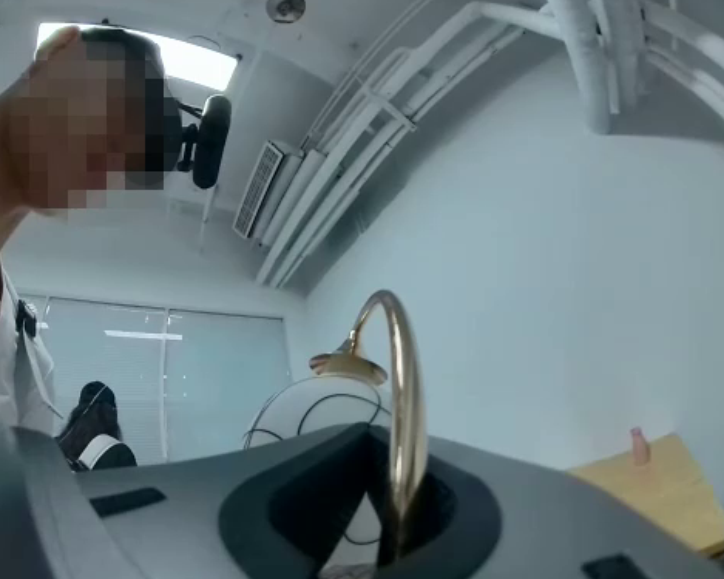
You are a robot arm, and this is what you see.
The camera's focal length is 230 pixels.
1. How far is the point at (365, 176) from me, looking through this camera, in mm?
That's 1618 millimetres.
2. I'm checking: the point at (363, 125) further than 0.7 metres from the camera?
Yes.
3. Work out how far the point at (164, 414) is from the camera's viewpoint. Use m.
About 1.280 metres.
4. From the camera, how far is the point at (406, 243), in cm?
It's about 156.9 centimetres away.
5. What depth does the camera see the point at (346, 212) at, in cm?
I'd estimate 223.6 centimetres.
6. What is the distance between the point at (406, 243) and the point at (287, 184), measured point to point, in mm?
Around 1004 millimetres.
